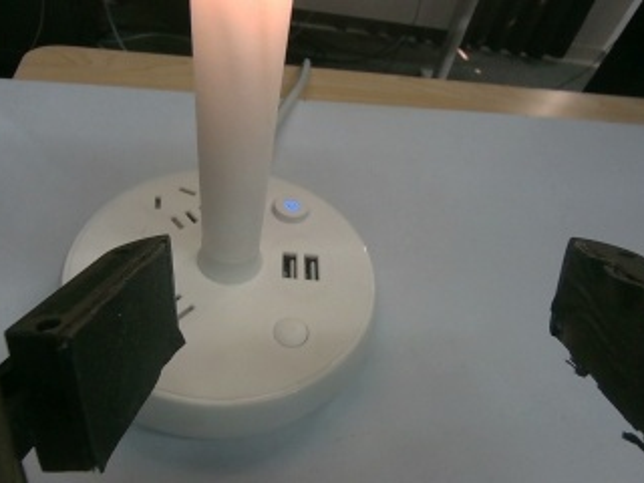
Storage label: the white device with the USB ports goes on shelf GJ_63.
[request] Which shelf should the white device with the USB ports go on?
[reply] It should go on shelf GJ_63.
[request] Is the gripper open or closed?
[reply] It is open.
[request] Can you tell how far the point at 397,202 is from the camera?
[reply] ~25.9 centimetres
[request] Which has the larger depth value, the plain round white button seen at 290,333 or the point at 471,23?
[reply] the point at 471,23
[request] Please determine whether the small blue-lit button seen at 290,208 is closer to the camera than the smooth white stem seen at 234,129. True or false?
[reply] false
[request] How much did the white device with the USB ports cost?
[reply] I can't tell from the photo how much it cost.
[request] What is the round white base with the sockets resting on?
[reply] The round white base is resting on a pale blue-grey tabletop.
